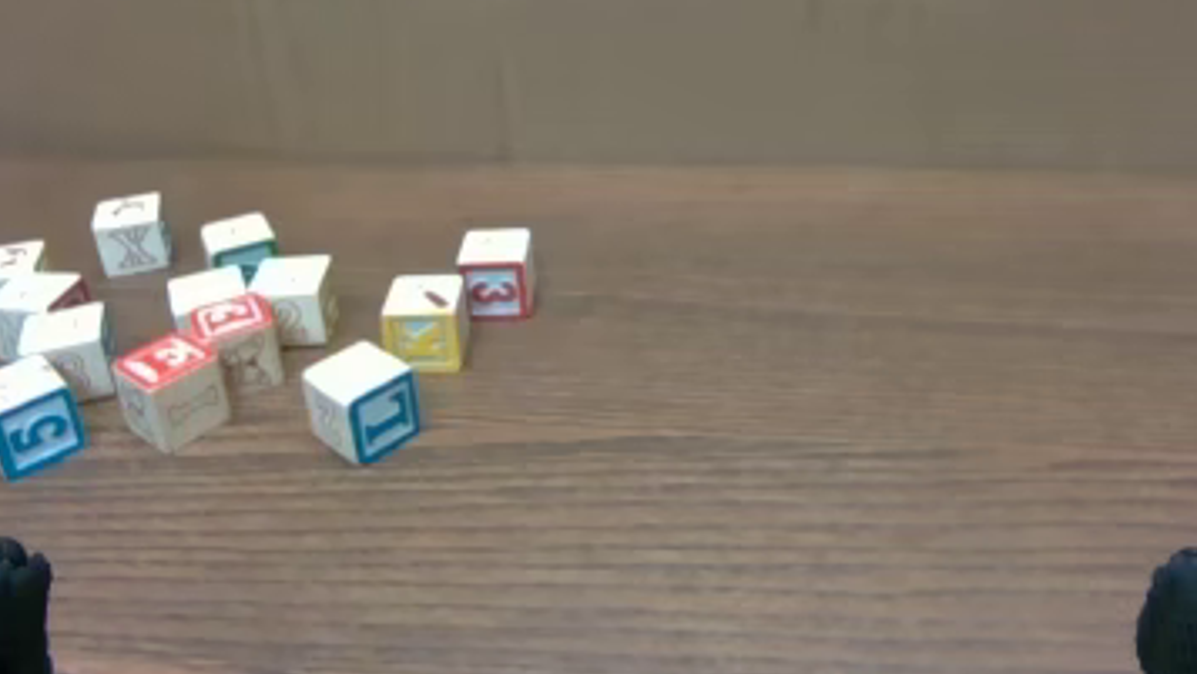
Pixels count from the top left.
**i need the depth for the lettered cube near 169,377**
40.5 cm

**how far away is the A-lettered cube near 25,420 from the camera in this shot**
40.2 cm

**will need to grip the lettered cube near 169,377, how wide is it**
4.1 cm

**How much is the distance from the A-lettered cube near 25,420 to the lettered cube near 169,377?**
5.5 cm

